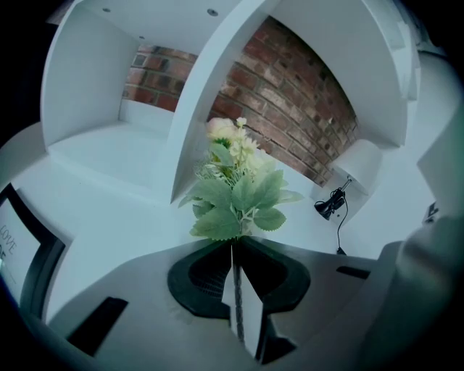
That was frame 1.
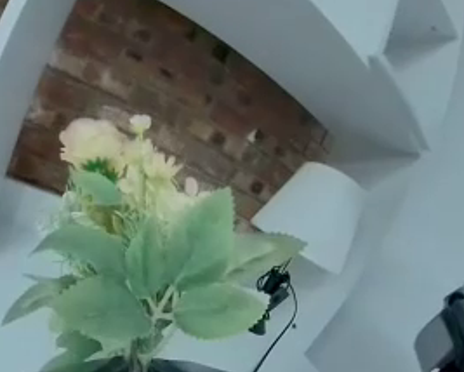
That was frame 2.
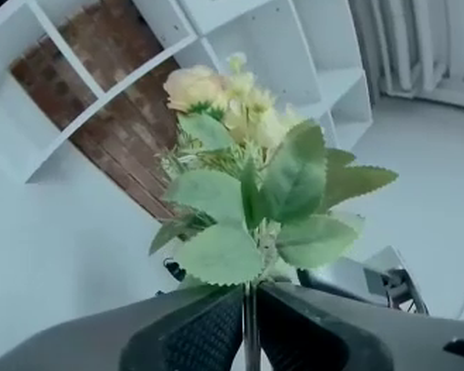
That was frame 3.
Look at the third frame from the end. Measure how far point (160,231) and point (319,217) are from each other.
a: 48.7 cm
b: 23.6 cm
a
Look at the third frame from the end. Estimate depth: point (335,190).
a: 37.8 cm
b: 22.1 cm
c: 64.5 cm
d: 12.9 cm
a
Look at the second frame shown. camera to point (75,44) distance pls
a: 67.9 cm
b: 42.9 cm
b
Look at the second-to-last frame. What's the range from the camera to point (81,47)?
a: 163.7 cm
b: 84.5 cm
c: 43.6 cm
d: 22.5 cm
c
